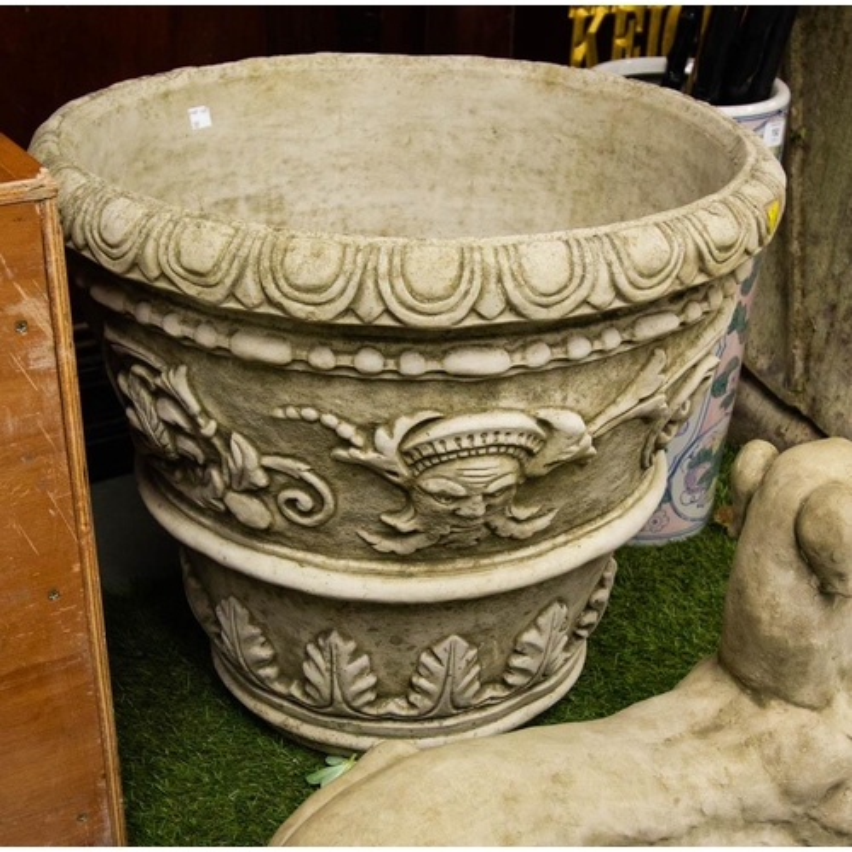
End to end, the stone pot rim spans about 2 feet.
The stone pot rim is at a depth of 6 feet.
